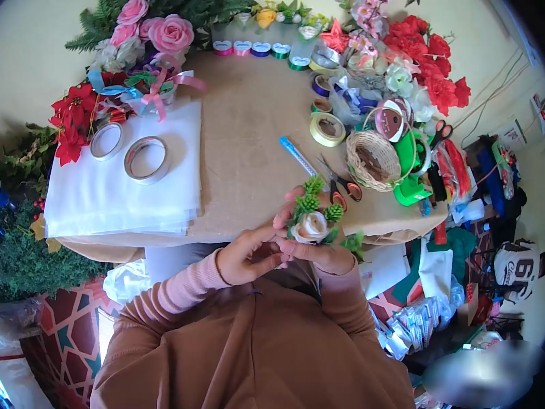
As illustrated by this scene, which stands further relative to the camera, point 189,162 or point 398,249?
point 398,249

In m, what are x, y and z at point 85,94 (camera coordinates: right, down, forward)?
(-0.363, -0.222, 0.242)

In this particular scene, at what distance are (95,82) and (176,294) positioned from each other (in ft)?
1.366

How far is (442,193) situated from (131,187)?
71.7cm

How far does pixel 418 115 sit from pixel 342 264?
0.482 m

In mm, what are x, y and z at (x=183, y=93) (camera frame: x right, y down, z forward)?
(-187, -242, 377)

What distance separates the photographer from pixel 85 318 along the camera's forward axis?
0.610 meters

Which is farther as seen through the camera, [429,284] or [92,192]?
[429,284]

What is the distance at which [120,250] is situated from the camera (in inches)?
20.82

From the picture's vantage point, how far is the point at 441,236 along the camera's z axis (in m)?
0.683

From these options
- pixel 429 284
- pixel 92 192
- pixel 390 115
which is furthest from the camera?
pixel 429 284

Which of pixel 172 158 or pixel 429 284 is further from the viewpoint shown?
pixel 429 284

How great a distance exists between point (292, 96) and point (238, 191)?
252 millimetres

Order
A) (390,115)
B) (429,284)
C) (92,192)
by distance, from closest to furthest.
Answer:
(92,192) → (390,115) → (429,284)

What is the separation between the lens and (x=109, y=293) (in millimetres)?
560

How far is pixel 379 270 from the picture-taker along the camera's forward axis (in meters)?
0.890

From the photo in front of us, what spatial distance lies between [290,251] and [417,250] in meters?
1.205

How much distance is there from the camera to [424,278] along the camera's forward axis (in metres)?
0.947

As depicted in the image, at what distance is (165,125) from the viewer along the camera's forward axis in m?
0.345

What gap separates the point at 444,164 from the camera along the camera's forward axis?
0.681 meters

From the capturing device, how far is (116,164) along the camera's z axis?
0.306m

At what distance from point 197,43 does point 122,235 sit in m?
0.513

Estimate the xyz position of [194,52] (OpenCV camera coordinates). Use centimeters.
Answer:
(-20.1, -41.7, 43.1)
